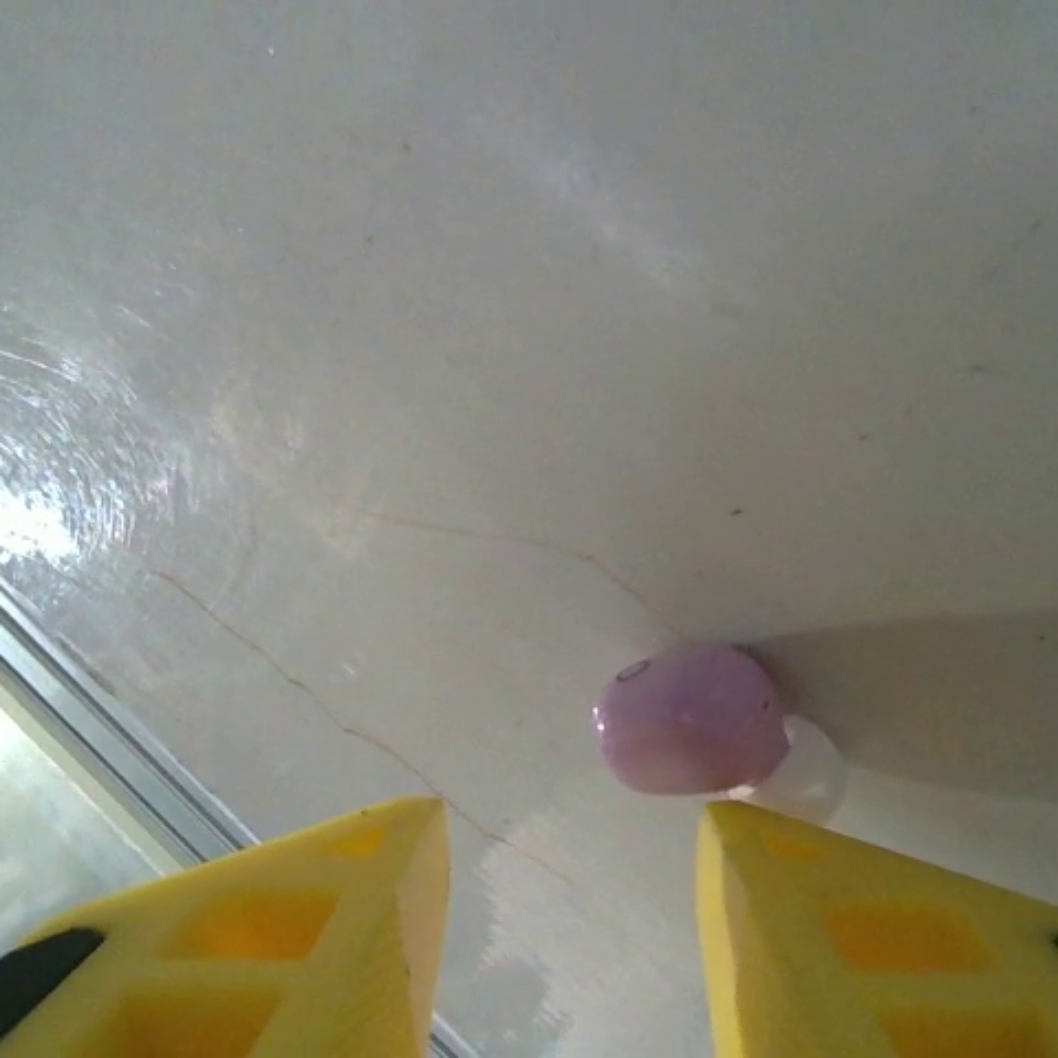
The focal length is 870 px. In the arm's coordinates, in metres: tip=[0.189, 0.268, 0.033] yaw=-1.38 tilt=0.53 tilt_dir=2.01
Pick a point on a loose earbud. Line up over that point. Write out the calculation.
Loose earbud: at (686, 717)
Spot straight below the gripper: (615, 776)
Offset right in the image ≈ 0.007 m
Offset up in the image ≈ 0.013 m
Image right, in the arm's axes = (cos(yaw), sin(yaw)) = (cos(-1.38), sin(-1.38)) = (0.190, -0.982)
Image up, in the arm's axes = (-sin(yaw), cos(yaw)) = (0.982, 0.190)
Move = offset right × image right + offset up × image up = 0.007 × (0.190, -0.982) + 0.013 × (0.982, 0.190) = (0.014, -0.004) m
New position = tip + move = (0.189, 0.268) + (0.014, -0.004) = (0.203, 0.264) m
Distance to move = √(0.014² + (-0.004)²) = 0.015 m
Already lined up (within 0.02 m)? 0.015 < 0.02, so yes
